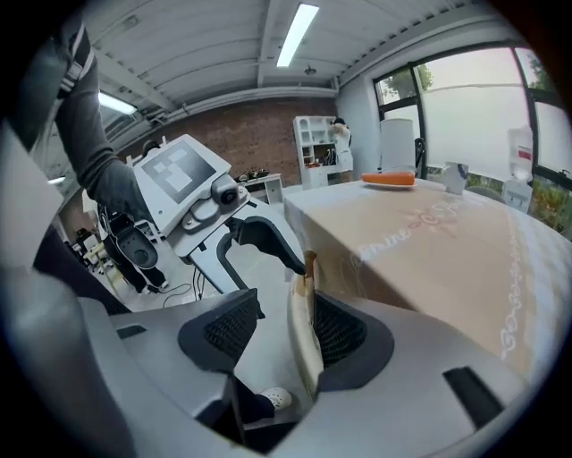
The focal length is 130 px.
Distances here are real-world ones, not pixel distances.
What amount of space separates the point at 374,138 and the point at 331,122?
1152mm

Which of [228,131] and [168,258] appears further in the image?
[228,131]

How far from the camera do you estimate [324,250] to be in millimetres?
222

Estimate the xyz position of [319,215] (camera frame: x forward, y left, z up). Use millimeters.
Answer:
(254, -62, 22)

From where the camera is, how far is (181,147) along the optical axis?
0.385ft

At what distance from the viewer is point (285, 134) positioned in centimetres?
275.5

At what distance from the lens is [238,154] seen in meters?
2.72

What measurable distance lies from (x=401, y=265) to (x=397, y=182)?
34.3 centimetres

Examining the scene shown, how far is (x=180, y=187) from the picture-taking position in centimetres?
10.5

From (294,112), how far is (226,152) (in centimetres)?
182.2

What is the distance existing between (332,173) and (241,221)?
298.3 centimetres

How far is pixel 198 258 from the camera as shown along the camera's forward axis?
114mm

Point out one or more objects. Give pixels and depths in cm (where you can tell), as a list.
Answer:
- carrot (389, 180): 33.5 cm
- table (447, 242)

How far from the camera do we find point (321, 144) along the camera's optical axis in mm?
2834

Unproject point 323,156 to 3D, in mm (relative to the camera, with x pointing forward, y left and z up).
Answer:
(2798, -832, 1574)

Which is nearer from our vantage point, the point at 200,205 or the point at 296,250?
the point at 200,205

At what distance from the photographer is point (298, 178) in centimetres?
323.2

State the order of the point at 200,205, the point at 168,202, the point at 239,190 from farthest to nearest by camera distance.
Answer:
the point at 239,190
the point at 200,205
the point at 168,202
